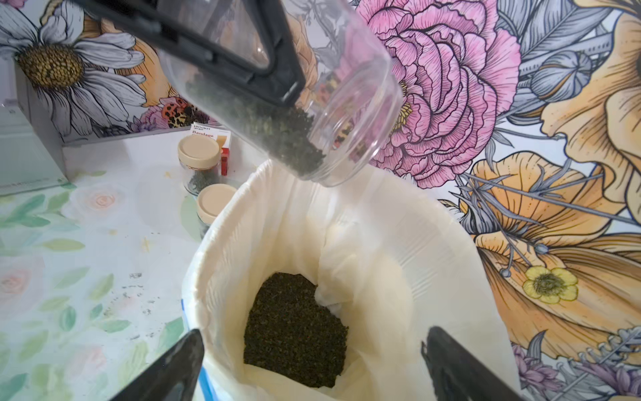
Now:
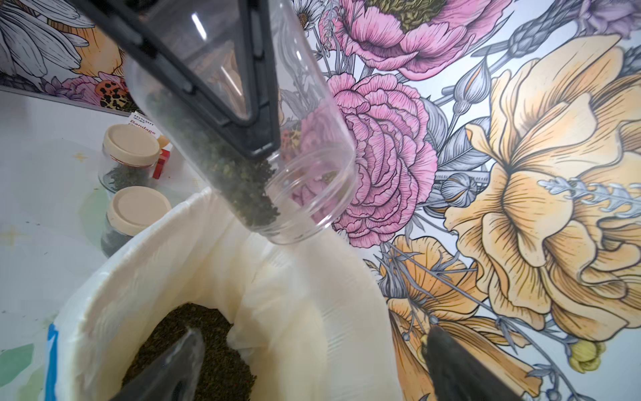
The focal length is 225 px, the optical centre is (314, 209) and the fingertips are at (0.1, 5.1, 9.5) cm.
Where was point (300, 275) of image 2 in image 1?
[368, 228]
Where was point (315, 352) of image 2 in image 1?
[400, 299]
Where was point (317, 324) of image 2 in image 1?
[396, 274]
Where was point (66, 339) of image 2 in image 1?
[187, 305]
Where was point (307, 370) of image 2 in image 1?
[395, 316]
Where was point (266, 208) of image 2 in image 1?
[311, 153]
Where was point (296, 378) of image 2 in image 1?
[385, 325]
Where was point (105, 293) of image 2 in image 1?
[205, 269]
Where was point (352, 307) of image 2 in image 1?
[431, 249]
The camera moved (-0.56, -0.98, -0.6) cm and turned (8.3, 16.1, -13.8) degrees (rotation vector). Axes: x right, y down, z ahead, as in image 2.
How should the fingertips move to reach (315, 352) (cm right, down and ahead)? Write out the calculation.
Match in image 1: (400, 299)
Lens distortion: small
Corrected for the turn = (400, 299) rotated by (-8.3, -16.1, 13.8) degrees = (309, 344)
Disparity in y = 344 - 352 = -8 px, too small to triangulate
Estimated depth ≈ 30.3 cm
Right of the camera ≈ 0.1 cm
Down from the camera ≈ 18.0 cm
Offset = (right, down, depth) - fingertips = (0.1, 18.0, 30.3) - (0.1, 5.1, 9.5) = (0.0, 12.9, 20.8) cm
Between the fingers? no
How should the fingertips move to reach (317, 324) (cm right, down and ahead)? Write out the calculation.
Match in image 1: (396, 274)
Lens distortion: small
Corrected for the turn = (396, 274) rotated by (-8.3, -16.1, 13.8) degrees = (311, 317)
Disparity in y = 317 - 324 = -7 px, too small to triangulate
Estimated depth ≈ 32.6 cm
Right of the camera ≈ 0.4 cm
Down from the camera ≈ 15.6 cm
Offset = (right, down, depth) - fingertips = (0.4, 15.6, 32.6) - (0.1, 5.1, 9.5) = (0.3, 10.5, 23.1) cm
Between the fingers? no
